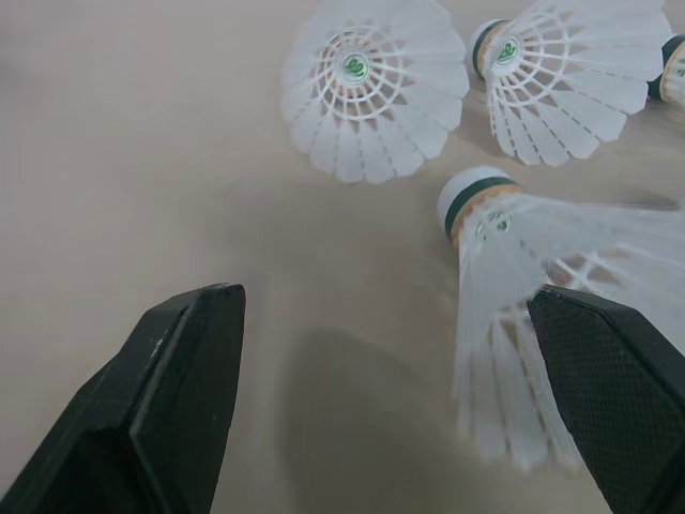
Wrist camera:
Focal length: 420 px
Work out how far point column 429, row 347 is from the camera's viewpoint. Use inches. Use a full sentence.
The distance from the camera to point column 429, row 347 is 4.5 inches.
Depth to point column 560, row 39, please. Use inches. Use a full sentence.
The camera is separated from point column 560, row 39 by 6.4 inches.
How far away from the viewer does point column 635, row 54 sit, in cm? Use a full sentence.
Point column 635, row 54 appears at a camera distance of 15.6 centimeters.
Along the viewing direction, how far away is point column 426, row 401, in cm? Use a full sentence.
Point column 426, row 401 has a depth from the camera of 10.6 centimeters.
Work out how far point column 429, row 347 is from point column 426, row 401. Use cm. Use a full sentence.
Taking depth into account, point column 429, row 347 and point column 426, row 401 are 1.5 centimeters apart.
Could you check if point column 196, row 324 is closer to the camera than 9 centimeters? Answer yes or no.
yes
